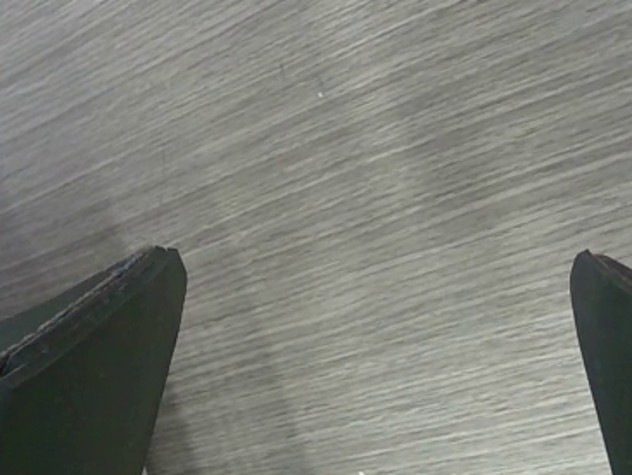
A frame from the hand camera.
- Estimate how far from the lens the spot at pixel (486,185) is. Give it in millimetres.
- ~226 mm
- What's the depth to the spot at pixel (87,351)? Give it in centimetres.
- ~10.7 cm
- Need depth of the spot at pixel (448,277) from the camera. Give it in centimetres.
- ~23.6 cm
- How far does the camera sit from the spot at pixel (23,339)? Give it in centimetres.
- ~9.8 cm
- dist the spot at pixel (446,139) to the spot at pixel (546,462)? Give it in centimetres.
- ~11.6 cm
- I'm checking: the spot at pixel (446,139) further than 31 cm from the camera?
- No
